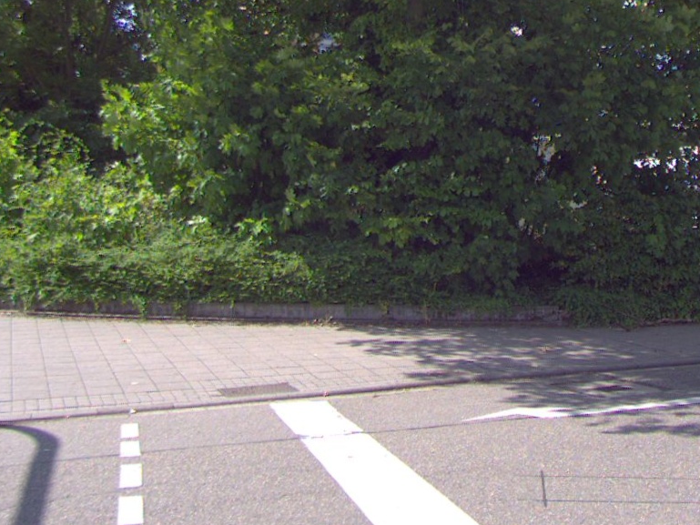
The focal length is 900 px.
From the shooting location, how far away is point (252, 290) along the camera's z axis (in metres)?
12.0

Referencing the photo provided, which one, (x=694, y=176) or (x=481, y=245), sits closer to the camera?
(x=481, y=245)

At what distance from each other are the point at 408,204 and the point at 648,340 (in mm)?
4323

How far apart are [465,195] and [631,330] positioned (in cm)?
287

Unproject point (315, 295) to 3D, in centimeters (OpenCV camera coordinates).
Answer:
(-45, 41, 1203)

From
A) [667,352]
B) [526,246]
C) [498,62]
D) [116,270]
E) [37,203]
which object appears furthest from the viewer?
[526,246]

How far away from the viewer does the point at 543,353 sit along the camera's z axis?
33.6 ft

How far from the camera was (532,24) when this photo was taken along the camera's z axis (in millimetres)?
13374

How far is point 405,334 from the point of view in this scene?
11459mm

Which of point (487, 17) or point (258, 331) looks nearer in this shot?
point (258, 331)

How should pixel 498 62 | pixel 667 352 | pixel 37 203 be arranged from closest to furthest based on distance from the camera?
pixel 667 352
pixel 498 62
pixel 37 203

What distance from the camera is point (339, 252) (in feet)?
40.0

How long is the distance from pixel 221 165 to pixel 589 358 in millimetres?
7385

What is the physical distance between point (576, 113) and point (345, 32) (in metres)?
3.91

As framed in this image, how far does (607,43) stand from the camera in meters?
12.5

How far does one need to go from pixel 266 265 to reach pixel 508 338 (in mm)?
3346

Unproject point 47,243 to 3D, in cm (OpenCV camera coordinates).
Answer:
(-426, -28, 1290)

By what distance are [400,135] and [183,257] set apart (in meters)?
3.31

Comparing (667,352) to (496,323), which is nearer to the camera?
(667,352)

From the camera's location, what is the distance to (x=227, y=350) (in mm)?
10361

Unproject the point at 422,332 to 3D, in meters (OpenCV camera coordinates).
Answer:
(0.95, 0.87, 11.75)

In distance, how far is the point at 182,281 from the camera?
39.4ft

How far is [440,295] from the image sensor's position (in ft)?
40.5
